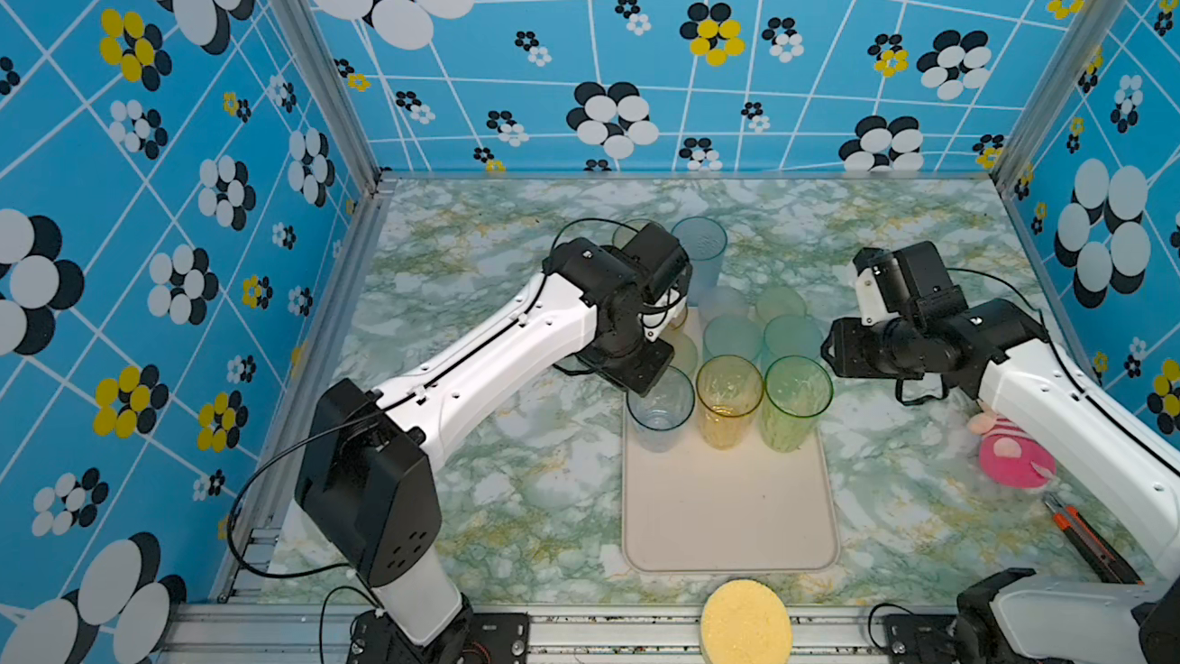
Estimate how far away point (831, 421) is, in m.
0.931
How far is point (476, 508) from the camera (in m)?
0.859
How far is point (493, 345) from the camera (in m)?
0.507
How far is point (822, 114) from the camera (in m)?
1.157
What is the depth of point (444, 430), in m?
0.460
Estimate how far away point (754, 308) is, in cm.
95.9
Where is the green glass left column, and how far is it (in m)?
(793, 383), 0.830 m
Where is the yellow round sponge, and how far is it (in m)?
(747, 638), 0.735 m
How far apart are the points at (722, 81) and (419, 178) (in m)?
0.588
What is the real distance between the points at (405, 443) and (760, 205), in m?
0.856
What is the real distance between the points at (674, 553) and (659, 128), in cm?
70.3
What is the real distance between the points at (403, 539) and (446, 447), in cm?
6.8
